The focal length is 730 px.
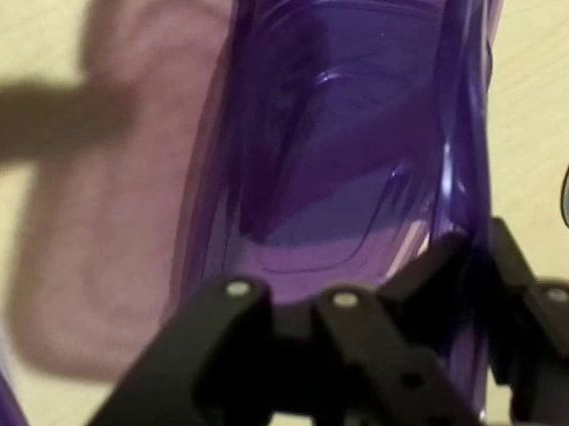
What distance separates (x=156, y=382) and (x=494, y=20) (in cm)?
36.3

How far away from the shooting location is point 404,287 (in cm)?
13.1

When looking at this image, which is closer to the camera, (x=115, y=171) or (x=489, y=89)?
(x=115, y=171)

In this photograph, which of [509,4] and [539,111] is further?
[539,111]

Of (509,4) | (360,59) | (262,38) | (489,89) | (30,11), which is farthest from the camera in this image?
(489,89)

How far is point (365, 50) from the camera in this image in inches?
14.92

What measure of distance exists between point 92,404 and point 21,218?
144 millimetres

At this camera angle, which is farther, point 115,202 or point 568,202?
point 568,202

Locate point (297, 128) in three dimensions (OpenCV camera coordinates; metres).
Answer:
(0.007, -0.046, 0.393)

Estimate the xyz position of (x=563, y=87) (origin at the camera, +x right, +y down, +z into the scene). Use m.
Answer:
(0.187, -0.084, 0.478)

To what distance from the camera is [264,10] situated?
34.6 centimetres

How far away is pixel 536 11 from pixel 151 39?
0.24 m

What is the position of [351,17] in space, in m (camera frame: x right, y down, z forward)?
(0.034, -0.099, 0.364)

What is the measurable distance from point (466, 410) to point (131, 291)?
1.106 ft

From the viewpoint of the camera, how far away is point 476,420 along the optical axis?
0.294 ft

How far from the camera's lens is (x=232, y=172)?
38.6 cm

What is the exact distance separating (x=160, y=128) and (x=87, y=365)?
15.3 cm

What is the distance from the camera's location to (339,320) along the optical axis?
118 millimetres

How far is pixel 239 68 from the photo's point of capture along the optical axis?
0.36m

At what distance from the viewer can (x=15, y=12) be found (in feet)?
0.99

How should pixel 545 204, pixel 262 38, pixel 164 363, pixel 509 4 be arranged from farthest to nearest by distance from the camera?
pixel 545 204 → pixel 509 4 → pixel 262 38 → pixel 164 363

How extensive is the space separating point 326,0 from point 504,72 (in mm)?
150

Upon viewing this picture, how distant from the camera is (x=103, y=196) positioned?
368 millimetres
